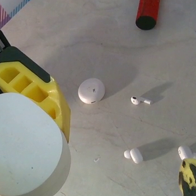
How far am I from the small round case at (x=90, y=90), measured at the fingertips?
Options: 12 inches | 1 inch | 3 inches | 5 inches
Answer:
12 inches
